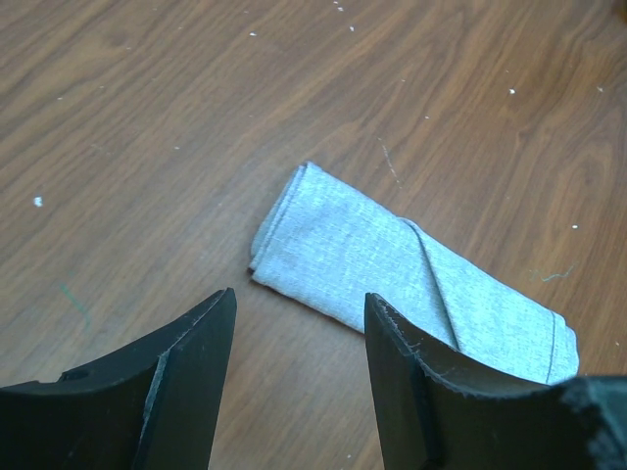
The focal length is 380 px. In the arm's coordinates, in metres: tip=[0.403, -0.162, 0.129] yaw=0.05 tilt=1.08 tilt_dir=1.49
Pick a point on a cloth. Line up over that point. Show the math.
Cloth: at (329, 247)
Going straight down, the gripper lands at: (263, 311)
Error right in the image ≈ 0.040 m
Error up in the image ≈ 0.042 m
Image right, in the arm's axes = (cos(yaw), sin(yaw)) = (cos(0.05), sin(0.05)) = (0.999, 0.050)
Image up, in the arm's axes = (-sin(yaw), cos(yaw)) = (-0.050, 0.999)
Move = error right * image right + error up * image up = 0.040 * (0.999, 0.050) + 0.042 * (-0.050, 0.999) = (0.038, 0.044) m
New position = tip + move = (0.403, -0.162) + (0.038, 0.044) = (0.441, -0.118) m
Length of the move = sqrt(0.038^2 + 0.044^2) = 0.058 m
Lined up before the move (within 0.02 m)? 0.058 >= 0.02, so no
